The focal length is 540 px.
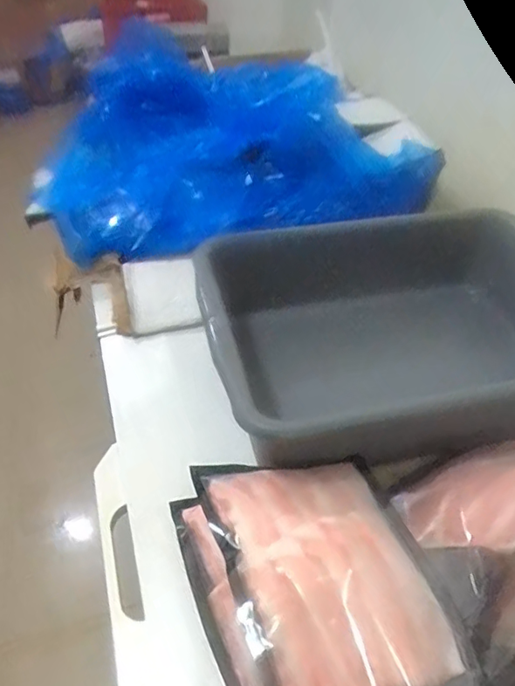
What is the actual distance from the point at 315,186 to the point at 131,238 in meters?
0.367

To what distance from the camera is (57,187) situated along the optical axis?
1.003 metres

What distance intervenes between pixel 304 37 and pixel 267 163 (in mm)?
301

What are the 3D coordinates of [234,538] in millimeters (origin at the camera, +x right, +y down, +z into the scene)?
(-22, 185, 507)

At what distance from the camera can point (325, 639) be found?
0.436 m

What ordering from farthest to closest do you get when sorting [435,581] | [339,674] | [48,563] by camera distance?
1. [48,563]
2. [435,581]
3. [339,674]

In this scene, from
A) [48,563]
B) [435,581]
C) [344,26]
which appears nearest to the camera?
[435,581]

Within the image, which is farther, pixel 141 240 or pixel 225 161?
pixel 225 161

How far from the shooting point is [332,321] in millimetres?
891

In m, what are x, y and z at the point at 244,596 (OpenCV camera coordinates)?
(-0.011, 0.230, 0.488)

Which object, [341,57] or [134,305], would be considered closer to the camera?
[134,305]

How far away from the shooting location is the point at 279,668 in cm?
43.4

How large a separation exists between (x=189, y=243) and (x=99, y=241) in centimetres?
19.2

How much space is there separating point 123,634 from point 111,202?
0.831m

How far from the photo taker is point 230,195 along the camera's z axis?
1113mm

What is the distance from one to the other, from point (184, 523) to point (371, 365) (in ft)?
1.510

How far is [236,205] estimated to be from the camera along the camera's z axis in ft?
3.656

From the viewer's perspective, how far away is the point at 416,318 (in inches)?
35.62

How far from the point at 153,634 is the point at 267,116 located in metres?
0.995

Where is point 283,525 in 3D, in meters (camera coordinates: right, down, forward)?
(0.024, 0.171, 0.504)

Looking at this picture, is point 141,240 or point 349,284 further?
point 141,240

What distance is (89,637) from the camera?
1.515 metres

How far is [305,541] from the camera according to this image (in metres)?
0.491
